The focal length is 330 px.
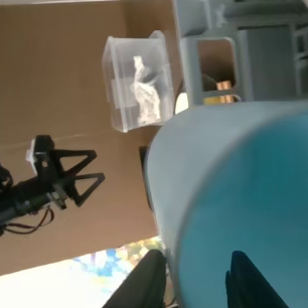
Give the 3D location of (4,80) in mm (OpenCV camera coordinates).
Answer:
(-441, -222, 1027)

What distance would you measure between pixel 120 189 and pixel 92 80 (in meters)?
0.371

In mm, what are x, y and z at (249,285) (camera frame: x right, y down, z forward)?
(21, 28, 69)

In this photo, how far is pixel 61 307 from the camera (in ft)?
8.130

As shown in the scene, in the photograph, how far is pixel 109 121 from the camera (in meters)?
1.089

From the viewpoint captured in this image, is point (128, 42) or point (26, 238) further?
point (26, 238)

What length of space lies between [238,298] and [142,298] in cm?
2.1

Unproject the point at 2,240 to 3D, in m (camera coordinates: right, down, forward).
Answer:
(-0.469, 0.272, 1.091)

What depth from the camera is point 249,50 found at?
0.220 m

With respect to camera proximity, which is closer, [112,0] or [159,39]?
[159,39]

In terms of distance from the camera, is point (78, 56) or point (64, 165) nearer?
point (64, 165)

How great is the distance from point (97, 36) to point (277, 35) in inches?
36.33

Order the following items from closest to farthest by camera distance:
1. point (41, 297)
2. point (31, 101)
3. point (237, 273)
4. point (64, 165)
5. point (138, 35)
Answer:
point (237, 273) → point (64, 165) → point (138, 35) → point (31, 101) → point (41, 297)

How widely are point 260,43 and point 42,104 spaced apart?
93.2 centimetres

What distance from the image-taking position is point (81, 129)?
1.080 metres

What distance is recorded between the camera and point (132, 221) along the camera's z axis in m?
1.150

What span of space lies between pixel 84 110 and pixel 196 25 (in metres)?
0.894

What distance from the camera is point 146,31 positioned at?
79.0 cm

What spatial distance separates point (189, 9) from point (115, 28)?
0.918 m

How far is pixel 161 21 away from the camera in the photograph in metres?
0.648

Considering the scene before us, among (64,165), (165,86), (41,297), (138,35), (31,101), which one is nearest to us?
(64,165)

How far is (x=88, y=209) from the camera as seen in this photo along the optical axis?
111.7cm

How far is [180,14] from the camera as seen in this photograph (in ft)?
0.701
